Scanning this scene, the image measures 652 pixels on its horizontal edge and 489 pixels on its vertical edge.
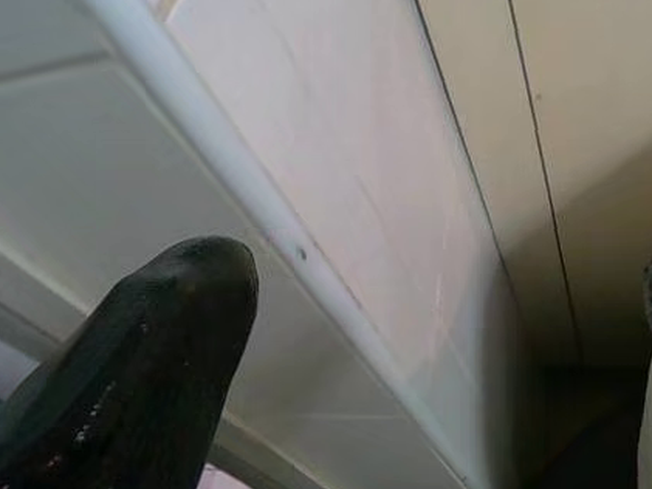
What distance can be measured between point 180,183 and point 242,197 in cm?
2.3

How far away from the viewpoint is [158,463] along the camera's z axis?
0.073m

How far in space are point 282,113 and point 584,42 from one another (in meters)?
0.275

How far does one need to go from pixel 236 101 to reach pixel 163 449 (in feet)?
0.565

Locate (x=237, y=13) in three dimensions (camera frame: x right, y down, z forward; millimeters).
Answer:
(-32, -86, 230)

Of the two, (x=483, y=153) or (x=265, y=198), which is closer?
(x=265, y=198)

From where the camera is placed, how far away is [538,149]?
515mm

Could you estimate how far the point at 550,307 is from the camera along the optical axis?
28.34 inches

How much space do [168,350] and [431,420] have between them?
0.371m

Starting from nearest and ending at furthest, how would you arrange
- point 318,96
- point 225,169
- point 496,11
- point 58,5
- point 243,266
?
point 243,266
point 58,5
point 225,169
point 318,96
point 496,11

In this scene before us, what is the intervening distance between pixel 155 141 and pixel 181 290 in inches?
5.99

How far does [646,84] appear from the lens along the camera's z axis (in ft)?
1.422

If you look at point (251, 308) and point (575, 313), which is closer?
point (251, 308)

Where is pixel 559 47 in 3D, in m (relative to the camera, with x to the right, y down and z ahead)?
(0.169, -0.143, 0.427)

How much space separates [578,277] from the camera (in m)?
0.655

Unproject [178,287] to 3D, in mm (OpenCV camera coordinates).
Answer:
(-18, 5, 81)

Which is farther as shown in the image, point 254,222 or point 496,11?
point 496,11

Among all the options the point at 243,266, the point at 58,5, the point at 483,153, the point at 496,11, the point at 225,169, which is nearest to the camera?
the point at 243,266

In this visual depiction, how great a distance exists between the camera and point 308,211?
0.897 feet

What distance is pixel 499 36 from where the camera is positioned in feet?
1.423

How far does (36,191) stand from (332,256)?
0.125 m

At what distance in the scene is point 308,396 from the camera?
40.5 centimetres

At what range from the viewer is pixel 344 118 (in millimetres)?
312
